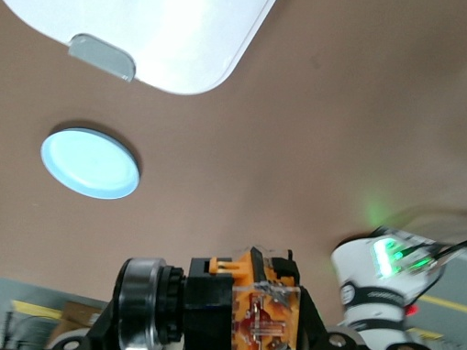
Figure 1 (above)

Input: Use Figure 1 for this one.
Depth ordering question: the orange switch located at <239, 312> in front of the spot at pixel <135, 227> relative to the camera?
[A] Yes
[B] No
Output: [A] Yes
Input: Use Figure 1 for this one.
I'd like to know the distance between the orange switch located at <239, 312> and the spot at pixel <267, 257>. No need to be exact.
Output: 1 inch
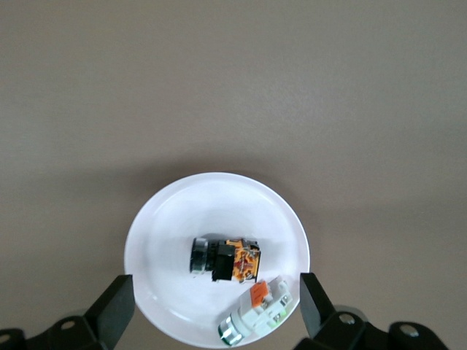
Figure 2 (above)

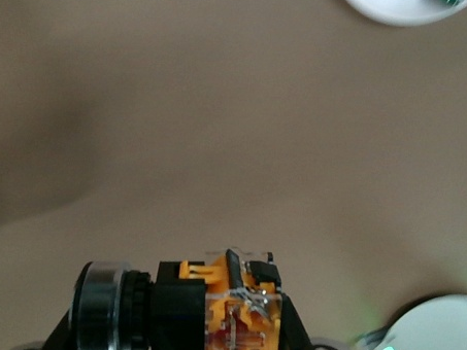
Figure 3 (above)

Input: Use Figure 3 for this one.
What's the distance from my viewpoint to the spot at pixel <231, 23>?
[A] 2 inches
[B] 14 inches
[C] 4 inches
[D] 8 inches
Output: [B] 14 inches
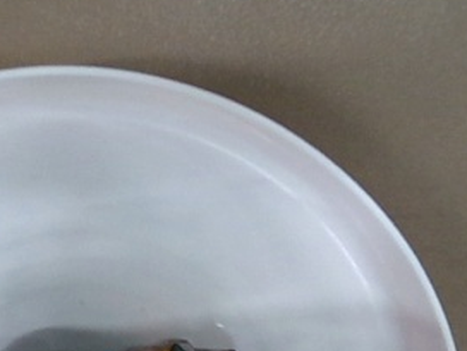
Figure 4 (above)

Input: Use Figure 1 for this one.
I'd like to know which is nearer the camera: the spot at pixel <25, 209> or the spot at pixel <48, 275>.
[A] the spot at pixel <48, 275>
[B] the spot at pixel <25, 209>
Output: [B] the spot at pixel <25, 209>
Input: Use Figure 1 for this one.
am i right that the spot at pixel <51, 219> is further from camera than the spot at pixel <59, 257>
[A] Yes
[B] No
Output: [B] No
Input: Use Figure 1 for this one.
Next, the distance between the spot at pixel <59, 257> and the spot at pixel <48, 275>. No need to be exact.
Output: 6 inches
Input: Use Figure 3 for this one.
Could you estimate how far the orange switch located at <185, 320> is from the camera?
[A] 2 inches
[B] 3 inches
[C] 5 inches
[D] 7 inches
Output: [C] 5 inches
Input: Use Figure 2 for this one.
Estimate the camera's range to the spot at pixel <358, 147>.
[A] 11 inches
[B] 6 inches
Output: [A] 11 inches
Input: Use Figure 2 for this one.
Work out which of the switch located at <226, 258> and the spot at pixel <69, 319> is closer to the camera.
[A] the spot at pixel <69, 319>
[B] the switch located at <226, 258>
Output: [A] the spot at pixel <69, 319>
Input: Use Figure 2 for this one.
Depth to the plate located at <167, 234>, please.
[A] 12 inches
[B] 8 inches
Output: [A] 12 inches
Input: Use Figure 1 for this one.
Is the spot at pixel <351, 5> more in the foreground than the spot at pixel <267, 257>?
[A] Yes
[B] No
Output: [B] No
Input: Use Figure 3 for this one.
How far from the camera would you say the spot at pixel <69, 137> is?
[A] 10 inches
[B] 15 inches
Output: [B] 15 inches
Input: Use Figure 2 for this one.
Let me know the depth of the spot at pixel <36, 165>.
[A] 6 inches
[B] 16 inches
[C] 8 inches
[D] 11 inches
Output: [D] 11 inches
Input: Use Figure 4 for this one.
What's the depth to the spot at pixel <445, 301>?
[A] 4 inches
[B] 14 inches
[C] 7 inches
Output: [C] 7 inches
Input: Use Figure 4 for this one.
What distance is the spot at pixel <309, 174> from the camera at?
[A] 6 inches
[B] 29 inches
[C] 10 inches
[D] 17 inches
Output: [A] 6 inches
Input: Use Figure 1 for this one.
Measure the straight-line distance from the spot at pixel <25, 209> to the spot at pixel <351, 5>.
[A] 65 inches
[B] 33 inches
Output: [B] 33 inches
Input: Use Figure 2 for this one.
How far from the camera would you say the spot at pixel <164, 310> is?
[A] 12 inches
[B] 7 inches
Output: [A] 12 inches
